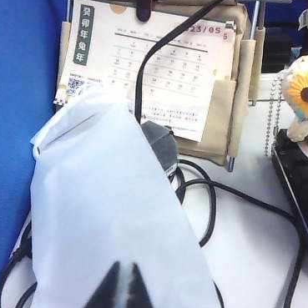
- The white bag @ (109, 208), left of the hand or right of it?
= left
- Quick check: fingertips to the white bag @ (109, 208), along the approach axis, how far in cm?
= 11.3
